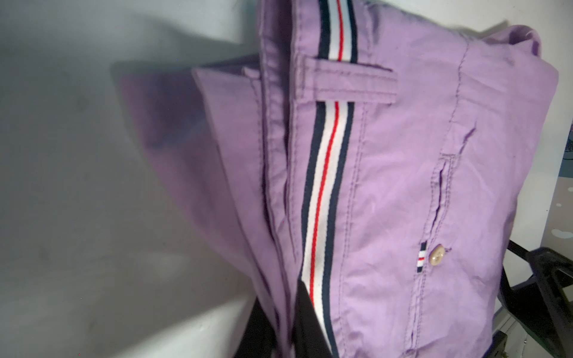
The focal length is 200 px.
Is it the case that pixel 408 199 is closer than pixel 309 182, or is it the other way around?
pixel 309 182

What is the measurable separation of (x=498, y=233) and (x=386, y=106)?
0.645ft

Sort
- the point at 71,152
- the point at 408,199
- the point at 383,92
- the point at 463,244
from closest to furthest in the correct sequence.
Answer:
1. the point at 71,152
2. the point at 383,92
3. the point at 408,199
4. the point at 463,244

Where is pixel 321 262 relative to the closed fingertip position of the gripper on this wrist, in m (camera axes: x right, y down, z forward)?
(0.019, -0.009, 0.007)

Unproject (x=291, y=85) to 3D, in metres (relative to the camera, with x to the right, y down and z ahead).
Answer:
(0.003, -0.030, 0.072)

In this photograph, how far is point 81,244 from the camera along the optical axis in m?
0.067

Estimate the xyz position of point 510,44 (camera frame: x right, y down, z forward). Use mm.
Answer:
(184, -100, 163)

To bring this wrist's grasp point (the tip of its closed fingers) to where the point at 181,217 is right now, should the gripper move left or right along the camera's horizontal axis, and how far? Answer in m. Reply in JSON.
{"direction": "left", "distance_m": 0.042}

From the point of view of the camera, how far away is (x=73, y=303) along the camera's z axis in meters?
0.070

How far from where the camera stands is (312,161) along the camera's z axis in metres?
0.085

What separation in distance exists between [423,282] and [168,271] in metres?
0.159

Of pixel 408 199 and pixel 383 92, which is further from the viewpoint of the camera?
pixel 408 199

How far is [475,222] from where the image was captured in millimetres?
162

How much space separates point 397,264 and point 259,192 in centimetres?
10.0

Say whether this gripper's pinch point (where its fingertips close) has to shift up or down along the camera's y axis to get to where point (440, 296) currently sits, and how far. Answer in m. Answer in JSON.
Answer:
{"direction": "down", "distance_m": 0.036}

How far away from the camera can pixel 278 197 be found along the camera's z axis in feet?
0.262

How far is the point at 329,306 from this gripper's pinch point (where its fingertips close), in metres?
0.033

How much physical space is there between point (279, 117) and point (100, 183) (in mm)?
64

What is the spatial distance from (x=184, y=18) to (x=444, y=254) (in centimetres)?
20.0

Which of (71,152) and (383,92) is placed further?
(383,92)

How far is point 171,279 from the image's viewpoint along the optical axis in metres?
0.084

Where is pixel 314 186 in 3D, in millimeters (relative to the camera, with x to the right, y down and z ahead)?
(13, 4, 89)

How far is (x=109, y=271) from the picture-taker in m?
0.073

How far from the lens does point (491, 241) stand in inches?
7.09

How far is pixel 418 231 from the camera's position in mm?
125

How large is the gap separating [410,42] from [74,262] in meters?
0.161

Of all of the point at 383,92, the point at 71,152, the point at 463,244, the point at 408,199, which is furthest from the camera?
the point at 463,244
